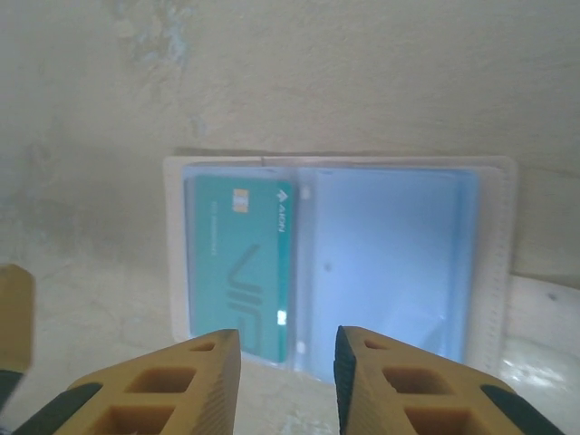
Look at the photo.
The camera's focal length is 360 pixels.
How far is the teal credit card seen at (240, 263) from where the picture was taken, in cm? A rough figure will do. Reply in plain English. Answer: Along the camera's viewing axis, the teal credit card seen at (240, 263) is 18 centimeters out.
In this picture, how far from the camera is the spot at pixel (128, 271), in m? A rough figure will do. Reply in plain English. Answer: The spot at pixel (128, 271) is at a depth of 0.23 meters.
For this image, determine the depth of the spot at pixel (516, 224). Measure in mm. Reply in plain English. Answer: The spot at pixel (516, 224) has a depth from the camera of 125 millimeters.
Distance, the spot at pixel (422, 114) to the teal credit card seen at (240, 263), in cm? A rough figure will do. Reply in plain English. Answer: The distance separating the spot at pixel (422, 114) and the teal credit card seen at (240, 263) is roughly 11 centimeters.
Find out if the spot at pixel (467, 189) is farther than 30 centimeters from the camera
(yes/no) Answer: No.
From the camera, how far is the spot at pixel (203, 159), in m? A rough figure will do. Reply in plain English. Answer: From where the picture was taken, the spot at pixel (203, 159) is about 0.19 meters away.
